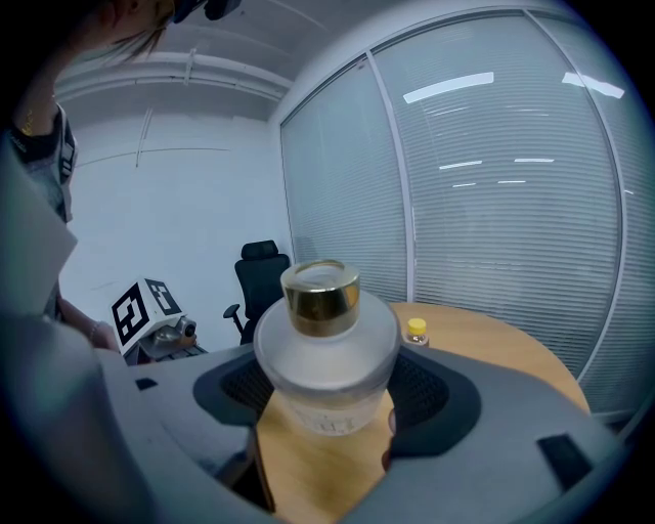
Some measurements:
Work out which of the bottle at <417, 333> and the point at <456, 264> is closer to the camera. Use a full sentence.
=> Between the bottle at <417, 333> and the point at <456, 264>, the lens is nearest to the bottle at <417, 333>.
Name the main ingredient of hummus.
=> Chickpeas
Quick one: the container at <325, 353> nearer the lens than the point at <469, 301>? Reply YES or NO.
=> YES
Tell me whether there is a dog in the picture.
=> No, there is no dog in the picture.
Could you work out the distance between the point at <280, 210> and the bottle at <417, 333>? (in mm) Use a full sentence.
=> The bottle at <417, 333> lies at a distance from the point at <280, 210> of about 1497 millimetres.
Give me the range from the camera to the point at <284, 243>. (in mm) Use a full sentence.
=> By my estimate, the point at <284, 243> is 1514 millimetres from the camera.
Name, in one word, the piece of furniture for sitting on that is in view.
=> Chair
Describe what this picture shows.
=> A gripper holds a frosted bottle with a gold collar above a wooden table, with an office chair, a person and glass panels with blinds in the background.
